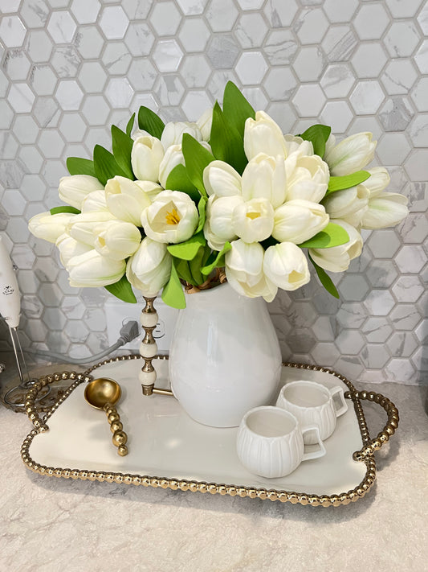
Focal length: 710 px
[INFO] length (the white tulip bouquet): 37.7 cm
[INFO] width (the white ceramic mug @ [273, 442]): 9.6 cm
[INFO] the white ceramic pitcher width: 12.6 cm
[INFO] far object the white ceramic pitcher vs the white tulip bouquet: The white ceramic pitcher
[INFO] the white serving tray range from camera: 83.4 cm
